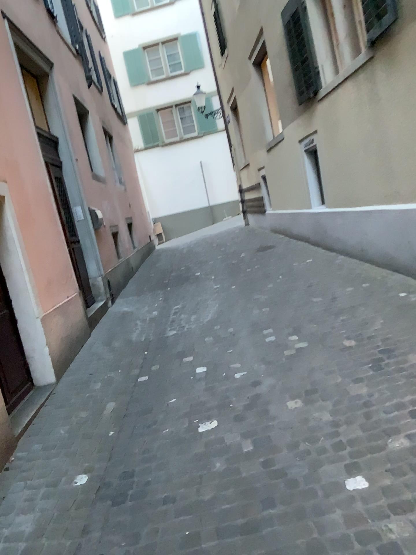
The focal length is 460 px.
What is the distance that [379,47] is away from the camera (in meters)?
4.62

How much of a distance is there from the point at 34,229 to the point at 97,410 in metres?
1.83

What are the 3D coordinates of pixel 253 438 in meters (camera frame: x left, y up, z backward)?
(-0.26, -0.94, -2.60)

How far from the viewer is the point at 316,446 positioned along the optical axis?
2.38 meters

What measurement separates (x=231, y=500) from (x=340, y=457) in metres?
0.57

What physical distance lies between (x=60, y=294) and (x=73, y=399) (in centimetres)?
129

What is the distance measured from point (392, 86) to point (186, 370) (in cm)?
339

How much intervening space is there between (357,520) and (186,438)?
1.17 metres

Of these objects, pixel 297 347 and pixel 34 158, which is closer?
pixel 297 347

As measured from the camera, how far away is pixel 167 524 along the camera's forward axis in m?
2.09

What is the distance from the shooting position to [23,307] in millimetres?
3867

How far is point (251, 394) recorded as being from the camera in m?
3.12

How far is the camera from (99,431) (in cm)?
306

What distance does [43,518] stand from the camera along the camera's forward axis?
2.28 meters

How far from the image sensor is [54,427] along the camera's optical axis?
3189mm

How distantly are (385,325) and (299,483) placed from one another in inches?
76.9

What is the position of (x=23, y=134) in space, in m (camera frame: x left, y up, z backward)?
(1.74, 1.30, -4.37)

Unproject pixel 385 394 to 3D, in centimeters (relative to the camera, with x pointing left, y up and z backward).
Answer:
(-104, -72, -268)

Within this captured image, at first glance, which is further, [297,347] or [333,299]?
[333,299]

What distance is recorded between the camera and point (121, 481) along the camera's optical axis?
8.15 feet
